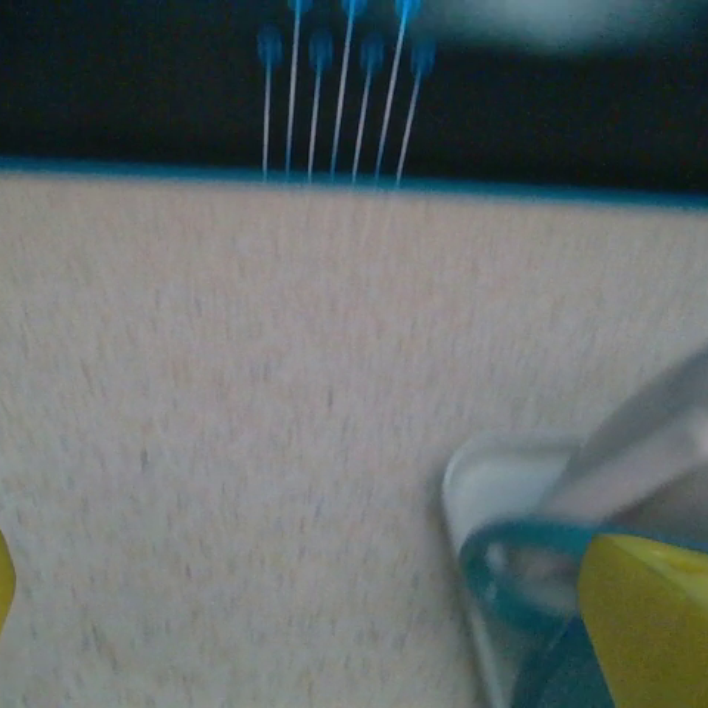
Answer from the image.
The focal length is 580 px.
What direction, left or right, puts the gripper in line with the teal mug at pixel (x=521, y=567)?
Right

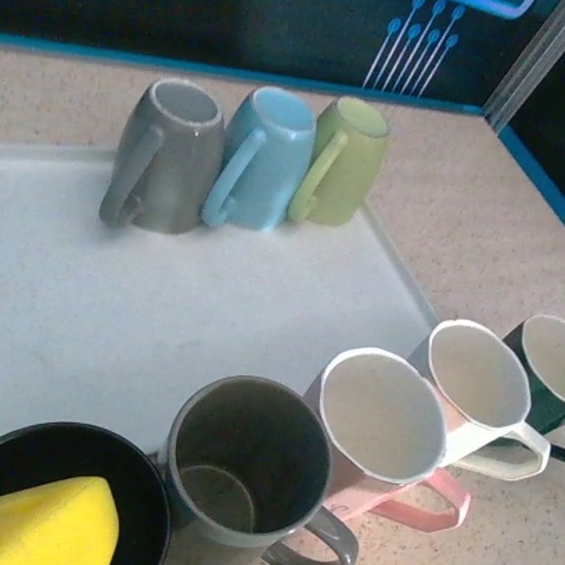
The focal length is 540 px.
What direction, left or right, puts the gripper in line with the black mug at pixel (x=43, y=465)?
Left

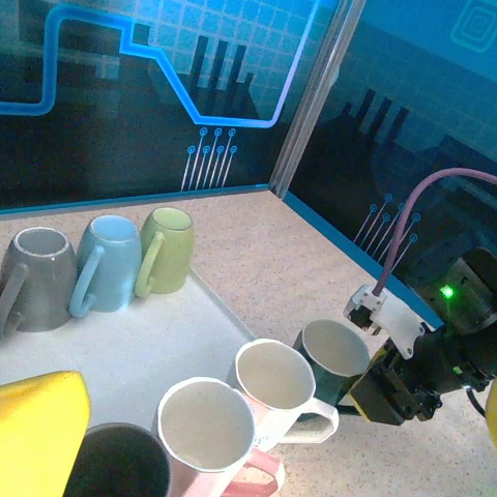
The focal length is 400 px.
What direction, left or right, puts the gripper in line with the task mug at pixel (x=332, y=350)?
Right

